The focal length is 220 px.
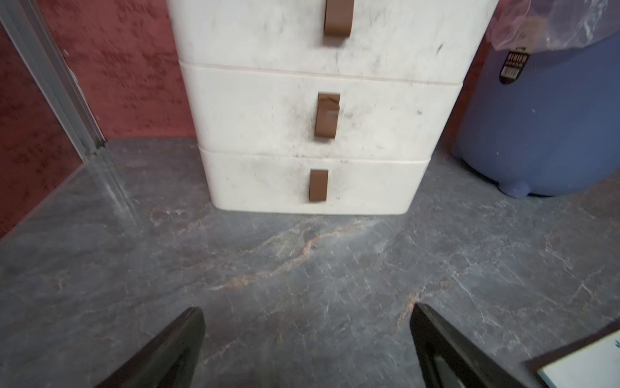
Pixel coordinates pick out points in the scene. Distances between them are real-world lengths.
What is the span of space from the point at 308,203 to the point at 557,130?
33.8 cm

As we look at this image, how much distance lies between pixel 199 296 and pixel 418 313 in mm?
180

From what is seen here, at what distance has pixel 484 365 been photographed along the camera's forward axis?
2.42 inches

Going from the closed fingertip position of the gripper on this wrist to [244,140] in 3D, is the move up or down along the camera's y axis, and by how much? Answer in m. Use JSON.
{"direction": "up", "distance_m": 0.100}

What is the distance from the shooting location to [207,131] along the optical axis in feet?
0.718

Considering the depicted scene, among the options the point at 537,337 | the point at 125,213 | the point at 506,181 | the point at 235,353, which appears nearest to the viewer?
the point at 235,353

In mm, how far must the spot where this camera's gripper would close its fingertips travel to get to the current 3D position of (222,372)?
109

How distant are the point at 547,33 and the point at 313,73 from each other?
28.7 centimetres

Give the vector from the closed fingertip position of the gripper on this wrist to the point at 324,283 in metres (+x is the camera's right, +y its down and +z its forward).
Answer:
(0.016, 0.033, 0.116)

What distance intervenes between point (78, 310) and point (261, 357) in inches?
6.10

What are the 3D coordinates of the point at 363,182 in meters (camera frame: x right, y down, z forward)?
(0.066, -0.011, 0.260)

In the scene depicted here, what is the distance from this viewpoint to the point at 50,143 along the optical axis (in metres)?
0.327

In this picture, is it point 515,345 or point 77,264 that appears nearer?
point 515,345

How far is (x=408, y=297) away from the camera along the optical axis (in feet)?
0.676

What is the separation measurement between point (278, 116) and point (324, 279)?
6.13 inches

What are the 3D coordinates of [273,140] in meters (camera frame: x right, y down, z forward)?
(-0.036, -0.049, 0.224)

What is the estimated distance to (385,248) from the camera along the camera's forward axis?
250 mm

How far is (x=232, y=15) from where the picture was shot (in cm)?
16.6

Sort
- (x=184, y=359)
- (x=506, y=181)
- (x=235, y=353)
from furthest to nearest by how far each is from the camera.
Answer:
(x=506, y=181) > (x=235, y=353) > (x=184, y=359)

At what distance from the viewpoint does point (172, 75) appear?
0.379 m

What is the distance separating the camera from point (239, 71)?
7.36 inches

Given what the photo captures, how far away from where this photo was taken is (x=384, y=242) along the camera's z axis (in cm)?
25.6

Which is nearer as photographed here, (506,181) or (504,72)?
(504,72)

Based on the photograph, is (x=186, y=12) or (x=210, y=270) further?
(x=210, y=270)

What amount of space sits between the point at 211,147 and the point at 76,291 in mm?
164

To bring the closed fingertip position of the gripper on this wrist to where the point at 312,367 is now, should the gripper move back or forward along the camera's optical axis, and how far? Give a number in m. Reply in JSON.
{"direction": "forward", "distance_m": 0.065}

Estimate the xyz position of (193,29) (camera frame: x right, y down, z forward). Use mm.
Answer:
(-90, -120, 171)
